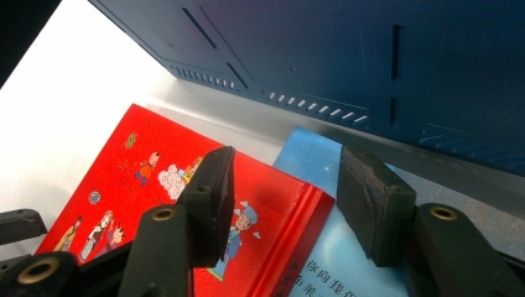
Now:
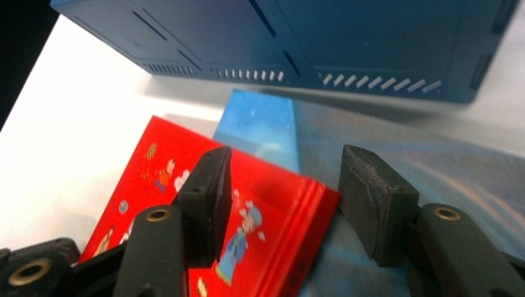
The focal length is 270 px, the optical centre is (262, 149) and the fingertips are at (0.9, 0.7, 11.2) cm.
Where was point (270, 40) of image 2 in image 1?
[383, 81]
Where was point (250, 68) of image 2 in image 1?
[321, 102]
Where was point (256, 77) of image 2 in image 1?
[323, 112]
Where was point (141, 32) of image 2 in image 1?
[183, 34]
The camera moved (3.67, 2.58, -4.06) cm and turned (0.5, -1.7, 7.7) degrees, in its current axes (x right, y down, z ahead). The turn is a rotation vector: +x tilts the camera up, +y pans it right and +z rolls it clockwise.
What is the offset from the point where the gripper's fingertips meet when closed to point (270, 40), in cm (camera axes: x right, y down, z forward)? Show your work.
Same point in image 1: (383, 81)
Lens distortion: small
With the camera's turn undone = (383, 81) rotated by (-0.5, 1.7, -7.7) degrees = (382, 66)
Disparity in x = 382 - 270 = 112 px
Pixels from centre = 382 - 262 = 120 px
Depth = (focal length × move right - pixels from centre × move ahead) / disparity = (270 × 3.67 - 120 × (-4.06)) / 112 = (990.9 - (-487.2)) / 112 = 1478.1 / 112 = 13.2 cm
Right of the camera = (x - centre x) × depth / focal length = (270 - 262) × 13.2 / 270 = 0.4 cm
Down from the camera = (y - centre y) × depth / focal length = (40 - 149) × 13.2 / 270 = -5.3 cm
From the fingertips = (right, down, depth) - fingertips = (0.4, -5.3, 13.2) - (0.9, 0.7, 11.2) = (-0.5, -6.0, 2.0) cm
Between the fingers? no
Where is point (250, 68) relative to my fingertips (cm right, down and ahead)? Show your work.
Same point in image 1: (321, 102)
Lens distortion: small
With the camera's turn undone = (321, 102) rotated by (-0.5, 1.7, -7.7) degrees = (323, 96)
Disparity in x = 323 - 250 = 73 px
Pixels from centre = 323 - 262 = 61 px
Depth = (focal length × move right - pixels from centre × move ahead) / disparity = (270 × 3.67 - 61 × (-4.06)) / 73 = (990.9 - (-247.66)) / 73 = 1238.56 / 73 = 17.0 cm
Right of the camera = (x - centre x) × depth / focal length = (250 - 262) × 17.0 / 270 = -0.8 cm
Down from the camera = (y - centre y) × depth / focal length = (68 - 149) × 17.0 / 270 = -5.1 cm
From the fingertips = (right, down, depth) - fingertips = (-0.8, -5.1, 17.0) - (0.9, 0.7, 11.2) = (-1.7, -5.8, 5.8) cm
Between the fingers? no
